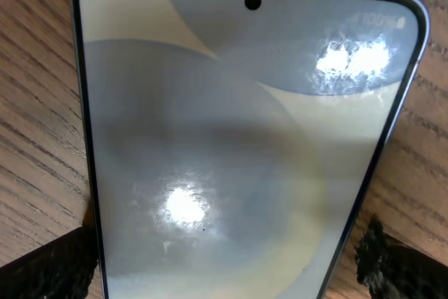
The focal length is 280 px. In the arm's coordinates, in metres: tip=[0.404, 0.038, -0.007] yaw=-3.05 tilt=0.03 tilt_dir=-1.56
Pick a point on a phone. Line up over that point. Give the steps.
Phone: at (244, 83)
Where the gripper would land: (229, 243)
Error right in the picture ~ 0.003 m
Error up in the picture ~ 0.055 m
Picture right, in the arm's axes = (cos(yaw), sin(yaw)) = (cos(-3.05), sin(-3.05)) = (-0.996, -0.091)
Picture up, in the arm's axes = (-sin(yaw), cos(yaw)) = (0.091, -0.996)
Move = error right * picture right + error up * picture up = 0.003 * (-0.996, -0.091) + 0.055 * (0.091, -0.996) = (0.002, -0.055) m
New position = tip + move = (0.404, 0.038) + (0.002, -0.055) = (0.406, -0.017) m
Distance to move = sqrt(0.002**2 + (-0.055)**2) = 0.055 m
Already lined up (within 0.02 m)? 0.055 >= 0.02, so no
